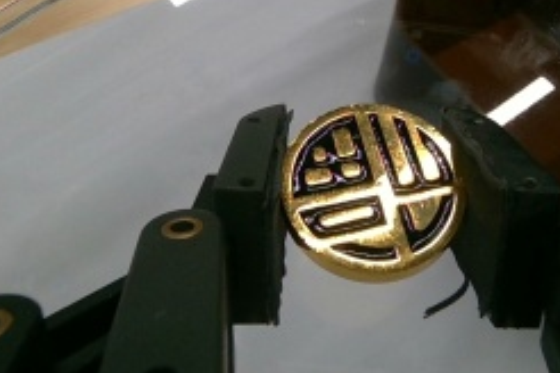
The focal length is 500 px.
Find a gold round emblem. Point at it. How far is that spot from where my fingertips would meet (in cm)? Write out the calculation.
Where the fingertips would meet: pixel (363, 153), depth ~ 11.4 cm
Gold round emblem: pixel (372, 199), depth ~ 8.8 cm
Ahead = object depth - fingertip depth = 8.8 - 11.4 = -2.6 cm
Right of the fingertips ~ -0.1 cm
Down from the fingertips ~ 0.6 cm
Straight-line distance = sqrt(ahead**2 + right**2 + down**2) = sqrt((-2.6)**2 + (-0.1)**2 + 0.6**2) = 2.7 cm
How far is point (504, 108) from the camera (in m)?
0.267
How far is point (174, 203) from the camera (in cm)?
22.5
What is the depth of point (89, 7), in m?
0.291
